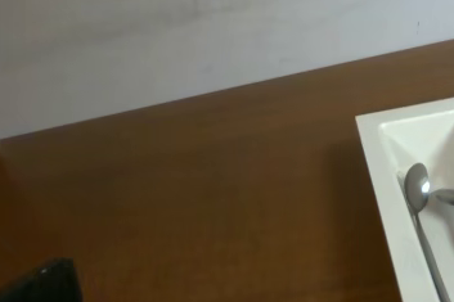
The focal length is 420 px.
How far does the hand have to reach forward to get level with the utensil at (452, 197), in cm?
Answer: 20.0 cm.
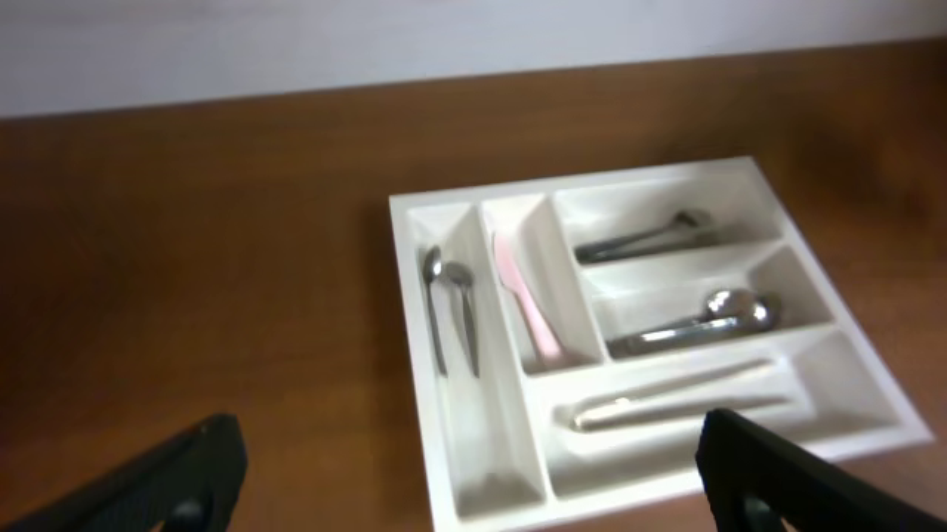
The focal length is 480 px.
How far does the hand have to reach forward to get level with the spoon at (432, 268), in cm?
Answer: 38.3 cm.
